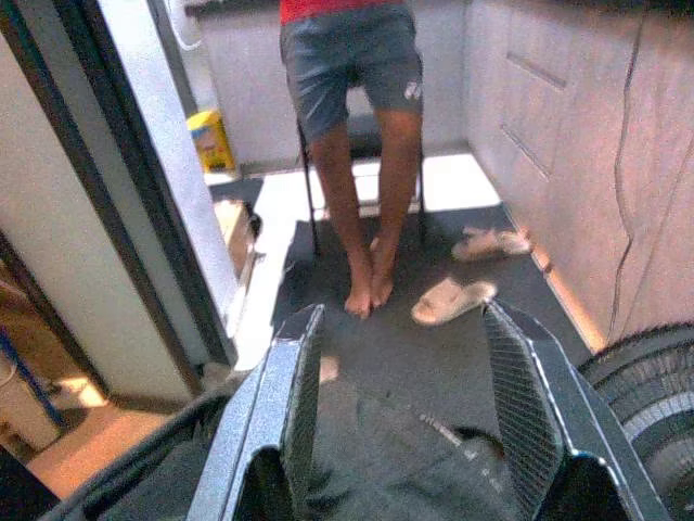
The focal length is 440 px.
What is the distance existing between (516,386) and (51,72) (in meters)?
0.830

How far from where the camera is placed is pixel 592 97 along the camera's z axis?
0.962 meters

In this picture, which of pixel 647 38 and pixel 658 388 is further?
pixel 647 38

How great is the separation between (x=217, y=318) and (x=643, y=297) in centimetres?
90.8

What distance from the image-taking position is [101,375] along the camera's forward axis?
95.7 centimetres

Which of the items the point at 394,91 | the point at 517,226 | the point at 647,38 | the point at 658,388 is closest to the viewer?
the point at 658,388

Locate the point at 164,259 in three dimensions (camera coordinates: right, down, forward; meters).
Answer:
(-0.395, 0.001, 0.927)

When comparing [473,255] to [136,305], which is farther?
[473,255]

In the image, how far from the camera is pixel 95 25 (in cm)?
71.7

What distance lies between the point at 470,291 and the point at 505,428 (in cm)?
116.7

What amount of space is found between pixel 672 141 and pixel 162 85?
95.9 cm

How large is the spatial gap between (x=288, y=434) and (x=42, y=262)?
3.046 feet

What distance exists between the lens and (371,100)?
111.6 centimetres

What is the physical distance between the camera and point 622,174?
2.888 ft

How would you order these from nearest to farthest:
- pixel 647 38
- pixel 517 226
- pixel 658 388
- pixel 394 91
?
pixel 658 388 < pixel 647 38 < pixel 394 91 < pixel 517 226

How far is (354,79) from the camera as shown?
3.664 ft

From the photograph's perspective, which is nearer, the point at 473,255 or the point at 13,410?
the point at 13,410

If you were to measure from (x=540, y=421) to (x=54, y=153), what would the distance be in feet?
2.666

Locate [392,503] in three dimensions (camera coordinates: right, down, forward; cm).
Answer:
(2.4, 14.9, 26.9)

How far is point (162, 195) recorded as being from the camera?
0.873m

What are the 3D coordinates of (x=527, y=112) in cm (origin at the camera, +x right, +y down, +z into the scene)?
(51.4, -43.1, 128.9)

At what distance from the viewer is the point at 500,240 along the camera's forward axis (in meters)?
1.370

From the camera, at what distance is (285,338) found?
9.0 cm
